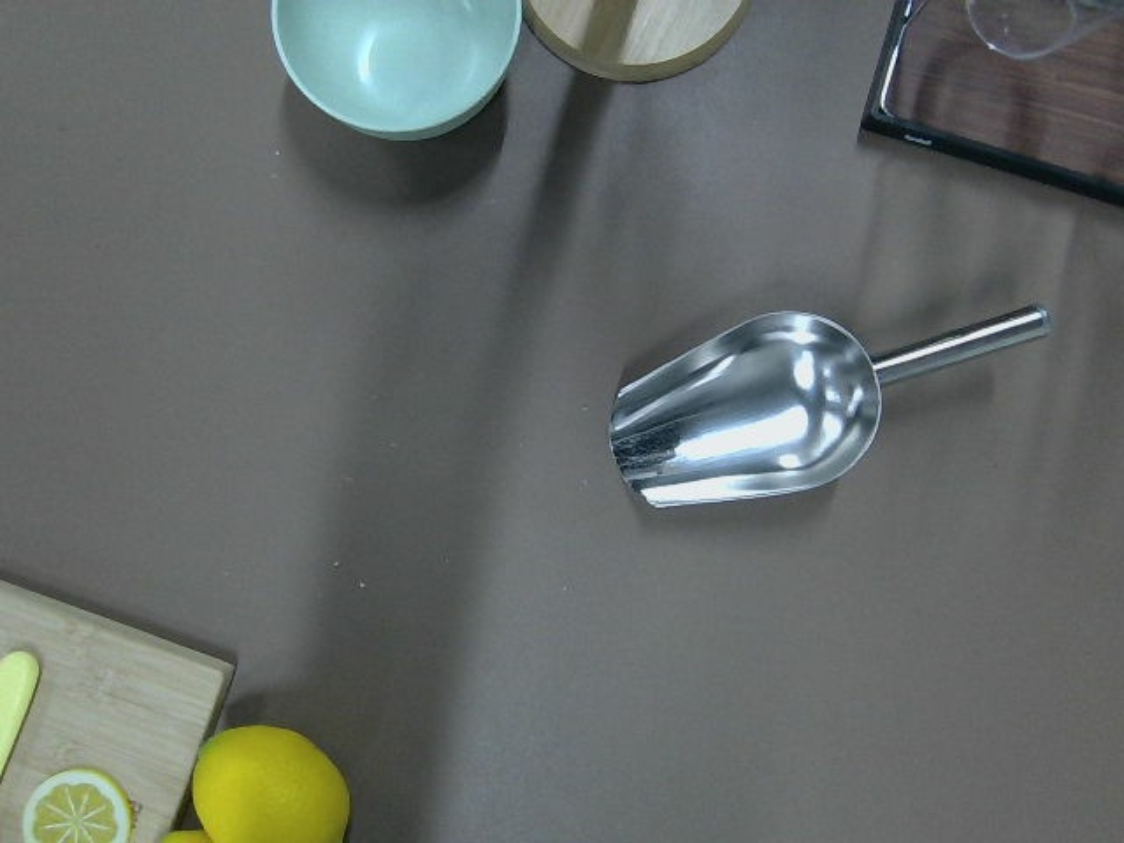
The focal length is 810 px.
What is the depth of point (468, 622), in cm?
47.1
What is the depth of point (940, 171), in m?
0.488
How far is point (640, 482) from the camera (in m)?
0.467
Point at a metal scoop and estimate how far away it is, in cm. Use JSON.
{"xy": [770, 408], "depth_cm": 45.7}
